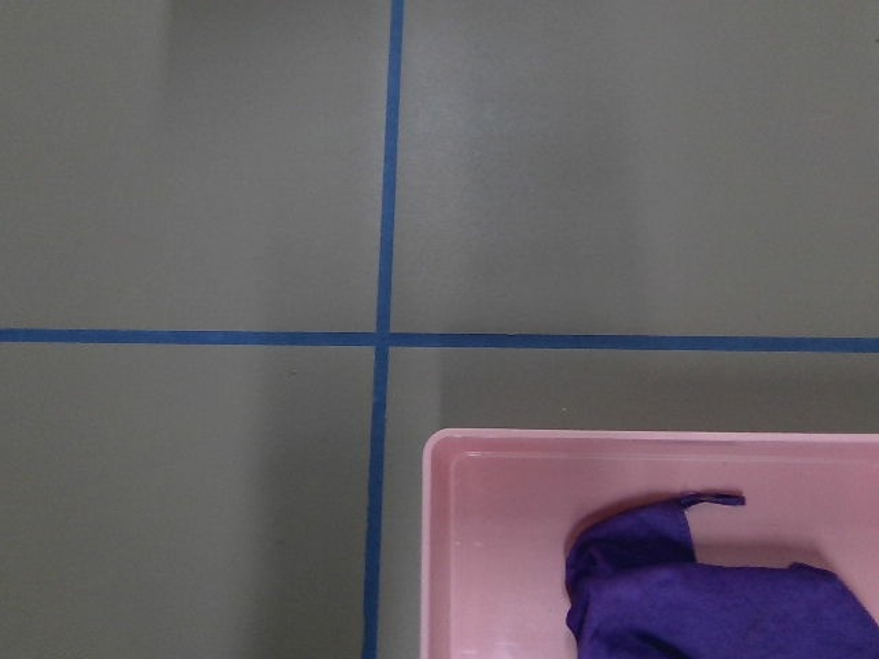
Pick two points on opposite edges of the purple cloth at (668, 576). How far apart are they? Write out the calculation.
Actual size ≈ 16.1 cm
Endpoints: (566, 576), (837, 576)
Size in the image = 837 − 566 = 271 px
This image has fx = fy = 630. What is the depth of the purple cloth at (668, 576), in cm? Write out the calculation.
Depth = focal length × actual size / size in the image = 630 × 16.1 / 271 = 37.4 cm
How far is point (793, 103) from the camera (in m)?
0.473
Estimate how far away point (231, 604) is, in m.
0.419
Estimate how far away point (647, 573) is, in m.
0.377
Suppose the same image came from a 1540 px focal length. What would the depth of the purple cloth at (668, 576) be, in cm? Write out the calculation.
Depth = focal length × actual size / size in the image = 1540 × 16.1 / 271 = 91.5 cm
